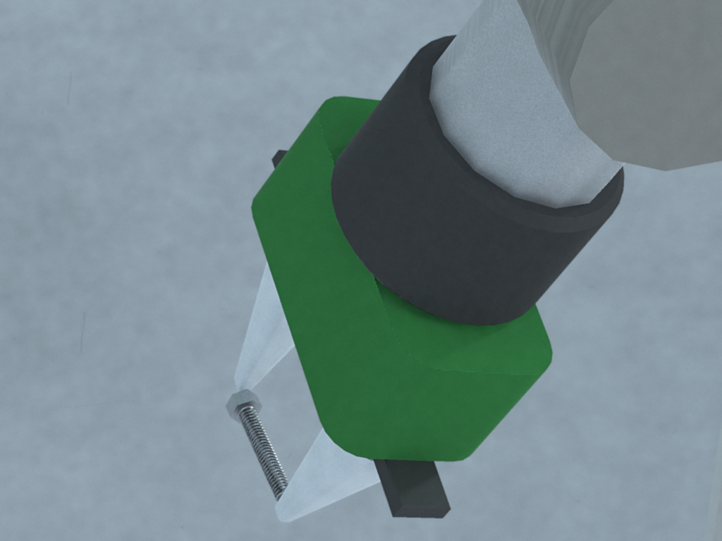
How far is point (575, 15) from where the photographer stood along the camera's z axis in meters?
0.758

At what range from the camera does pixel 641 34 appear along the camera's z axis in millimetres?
758

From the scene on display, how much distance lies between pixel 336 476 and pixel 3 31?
2.181 m

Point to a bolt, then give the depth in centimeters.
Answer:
(247, 415), 95.6 centimeters

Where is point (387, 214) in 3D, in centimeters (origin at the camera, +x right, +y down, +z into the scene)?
(0.7, -1.6, 83.9)

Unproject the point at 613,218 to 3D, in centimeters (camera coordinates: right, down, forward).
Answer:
(23.8, -4.9, 284.7)

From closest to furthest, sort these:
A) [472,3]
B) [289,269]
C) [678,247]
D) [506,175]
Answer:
[506,175]
[289,269]
[678,247]
[472,3]

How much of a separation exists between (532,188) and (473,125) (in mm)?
24

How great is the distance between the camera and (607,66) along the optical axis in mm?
762

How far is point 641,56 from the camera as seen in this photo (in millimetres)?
763

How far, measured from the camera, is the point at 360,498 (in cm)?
258.6

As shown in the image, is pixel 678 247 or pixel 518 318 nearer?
pixel 518 318

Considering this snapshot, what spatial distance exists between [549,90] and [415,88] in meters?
0.049

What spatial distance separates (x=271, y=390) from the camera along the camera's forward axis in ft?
8.780

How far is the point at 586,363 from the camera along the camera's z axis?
106.63 inches

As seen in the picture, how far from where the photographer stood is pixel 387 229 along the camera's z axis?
840 millimetres

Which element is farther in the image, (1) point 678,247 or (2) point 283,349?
(1) point 678,247

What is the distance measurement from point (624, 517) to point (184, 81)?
69.2 centimetres
